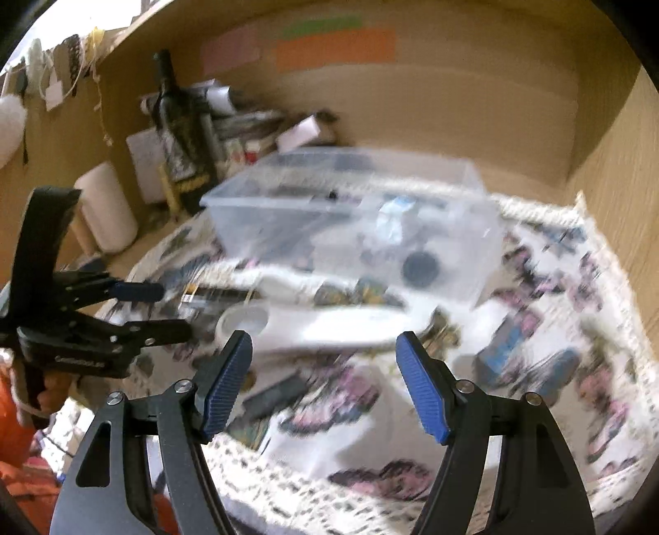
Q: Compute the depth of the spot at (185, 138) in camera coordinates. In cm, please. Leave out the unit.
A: 29.0
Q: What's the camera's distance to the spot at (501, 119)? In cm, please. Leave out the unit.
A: 26.5
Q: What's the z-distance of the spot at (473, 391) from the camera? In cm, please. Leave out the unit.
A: 6.7
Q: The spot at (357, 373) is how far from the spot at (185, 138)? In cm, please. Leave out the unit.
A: 36.7
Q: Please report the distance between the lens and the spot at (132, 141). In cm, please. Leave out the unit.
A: 32.2
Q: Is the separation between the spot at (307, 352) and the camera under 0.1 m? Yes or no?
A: No
